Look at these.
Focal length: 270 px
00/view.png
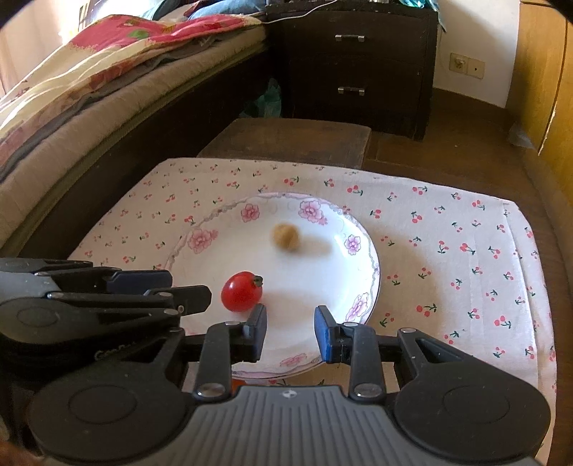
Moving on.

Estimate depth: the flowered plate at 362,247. 22.3 cm
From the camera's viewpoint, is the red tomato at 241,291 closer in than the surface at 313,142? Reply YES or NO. YES
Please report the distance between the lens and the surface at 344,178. 31.9 cm
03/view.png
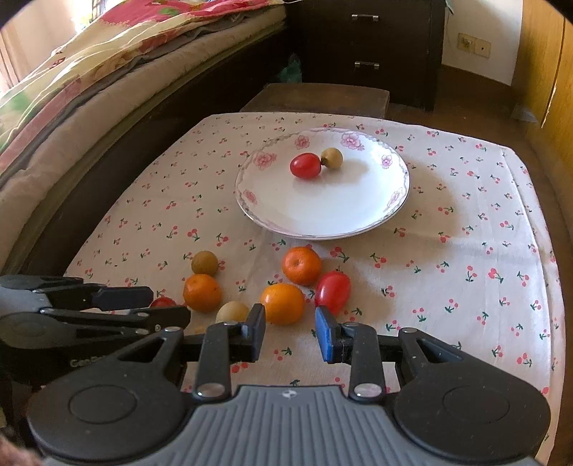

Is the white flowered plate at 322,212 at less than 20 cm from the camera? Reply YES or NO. NO
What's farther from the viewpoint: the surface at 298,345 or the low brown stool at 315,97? the low brown stool at 315,97
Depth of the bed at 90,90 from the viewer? 28.2 cm
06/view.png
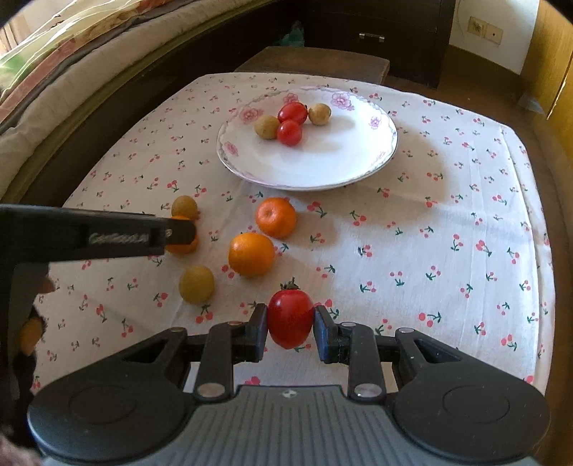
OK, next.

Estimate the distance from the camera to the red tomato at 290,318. 13.4 cm
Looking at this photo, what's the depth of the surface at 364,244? 21.5 cm
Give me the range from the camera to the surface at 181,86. 43.7 cm
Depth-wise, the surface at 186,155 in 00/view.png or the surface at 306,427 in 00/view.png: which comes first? the surface at 306,427 in 00/view.png
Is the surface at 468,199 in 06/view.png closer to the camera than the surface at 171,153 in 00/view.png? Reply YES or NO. YES
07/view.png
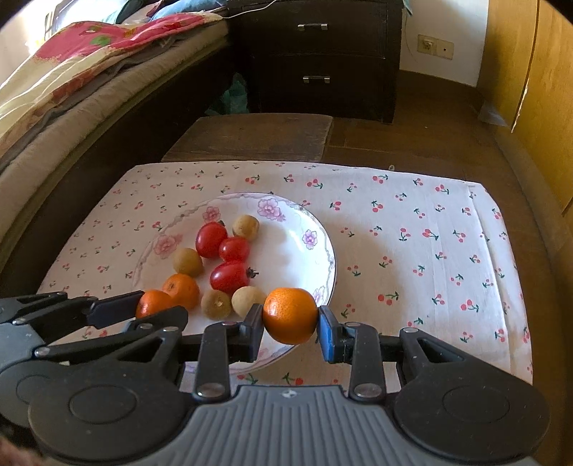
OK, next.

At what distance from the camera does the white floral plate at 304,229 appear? 24.9 cm
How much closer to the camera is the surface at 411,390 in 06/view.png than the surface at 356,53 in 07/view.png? 60.3 cm
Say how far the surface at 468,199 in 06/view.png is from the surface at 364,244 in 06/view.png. 13.0 cm
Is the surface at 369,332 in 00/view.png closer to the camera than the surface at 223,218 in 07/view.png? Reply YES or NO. YES
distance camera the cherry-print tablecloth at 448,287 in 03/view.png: 20.9 cm
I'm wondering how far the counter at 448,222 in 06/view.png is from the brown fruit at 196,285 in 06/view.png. 22.4 cm
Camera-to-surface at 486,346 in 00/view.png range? 17.0 cm
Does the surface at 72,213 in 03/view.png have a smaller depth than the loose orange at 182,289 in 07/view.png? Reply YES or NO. NO
